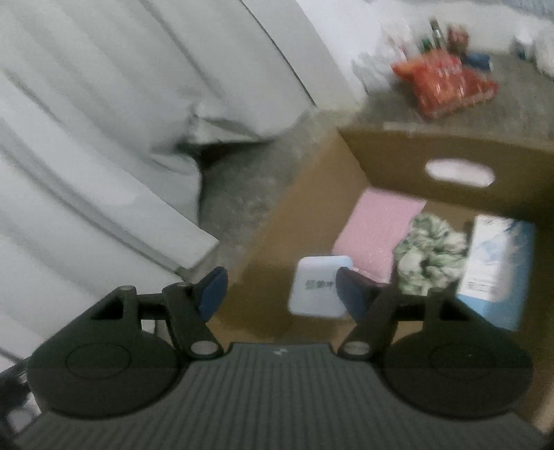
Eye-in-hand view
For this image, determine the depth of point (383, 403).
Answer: 42 millimetres
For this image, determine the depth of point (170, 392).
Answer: 45 millimetres
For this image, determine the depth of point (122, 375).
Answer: 45 millimetres
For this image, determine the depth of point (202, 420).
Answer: 38 millimetres
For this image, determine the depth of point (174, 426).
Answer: 36 millimetres
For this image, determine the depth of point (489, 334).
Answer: 54 millimetres
